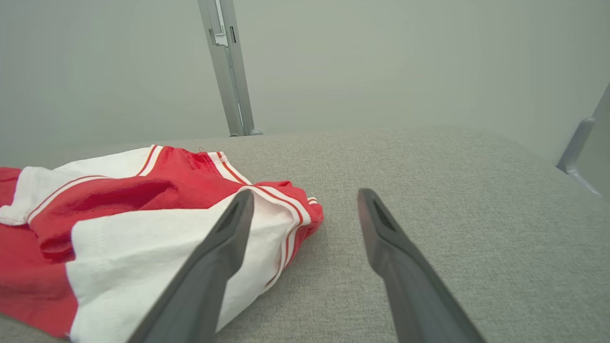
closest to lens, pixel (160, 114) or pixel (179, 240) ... pixel (179, 240)
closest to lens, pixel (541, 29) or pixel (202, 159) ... pixel (202, 159)
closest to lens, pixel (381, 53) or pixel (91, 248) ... pixel (91, 248)
